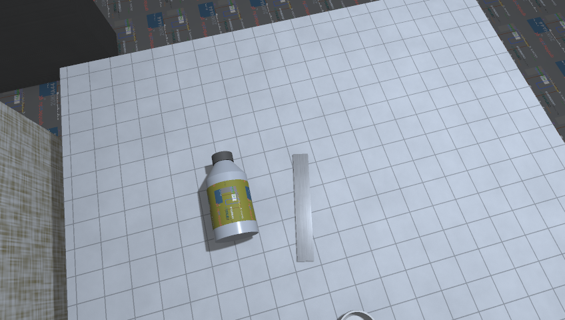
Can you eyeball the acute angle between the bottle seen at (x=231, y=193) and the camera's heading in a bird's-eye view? 13 deg
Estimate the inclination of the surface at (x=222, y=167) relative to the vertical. 55 deg
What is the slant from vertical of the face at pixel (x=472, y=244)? 90 deg
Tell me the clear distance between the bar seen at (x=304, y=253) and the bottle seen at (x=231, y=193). 56 mm
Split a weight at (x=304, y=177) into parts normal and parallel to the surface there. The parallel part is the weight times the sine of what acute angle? 0 deg
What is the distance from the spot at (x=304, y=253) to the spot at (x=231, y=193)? 133 mm
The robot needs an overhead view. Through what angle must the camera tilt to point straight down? 20 deg
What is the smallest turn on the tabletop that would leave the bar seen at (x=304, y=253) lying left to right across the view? 88 deg
